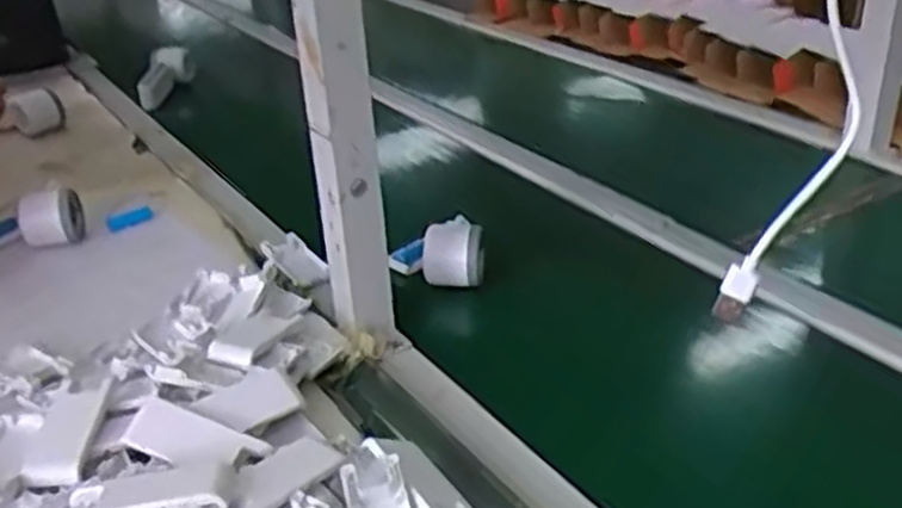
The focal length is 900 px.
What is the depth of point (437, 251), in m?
0.85
